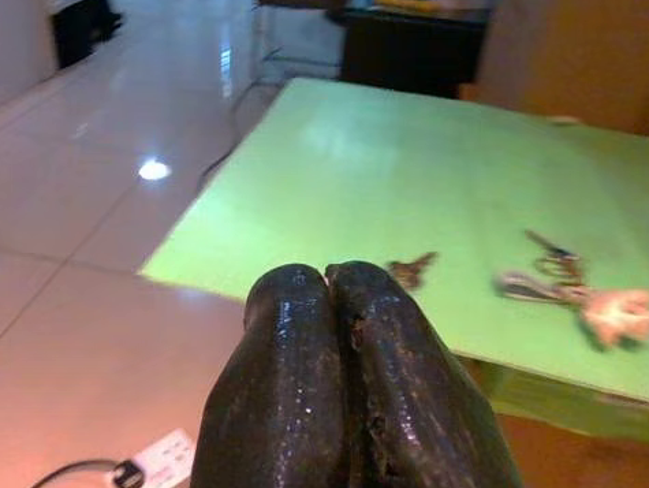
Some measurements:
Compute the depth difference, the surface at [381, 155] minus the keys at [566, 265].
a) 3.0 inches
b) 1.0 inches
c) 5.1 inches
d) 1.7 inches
c

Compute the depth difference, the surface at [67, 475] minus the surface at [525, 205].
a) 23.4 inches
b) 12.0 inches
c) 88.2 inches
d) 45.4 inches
b

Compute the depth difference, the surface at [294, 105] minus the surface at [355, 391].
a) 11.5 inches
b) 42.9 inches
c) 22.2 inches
c

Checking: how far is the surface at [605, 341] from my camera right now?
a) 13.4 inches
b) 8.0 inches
a

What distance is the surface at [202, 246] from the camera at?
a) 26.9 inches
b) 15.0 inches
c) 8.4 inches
b

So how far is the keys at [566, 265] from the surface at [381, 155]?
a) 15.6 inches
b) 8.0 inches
b

